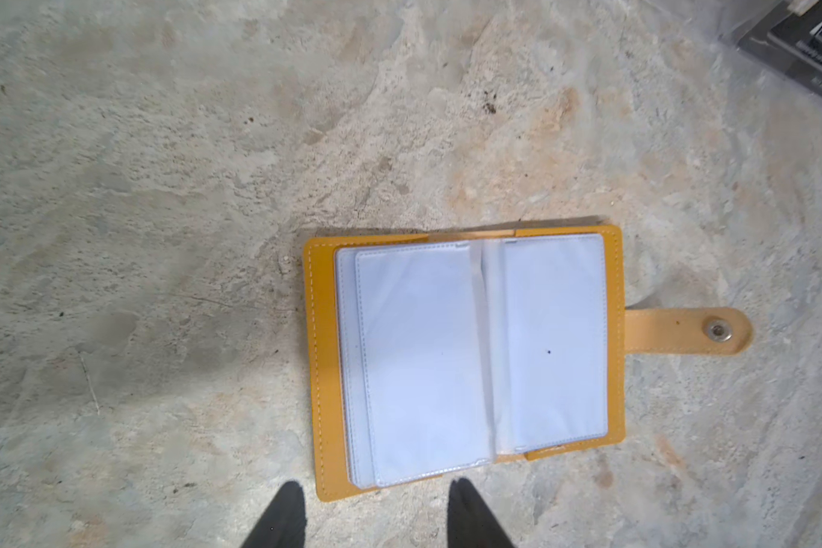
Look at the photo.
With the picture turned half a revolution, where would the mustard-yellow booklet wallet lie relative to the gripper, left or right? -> left
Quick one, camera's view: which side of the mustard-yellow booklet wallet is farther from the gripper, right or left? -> right
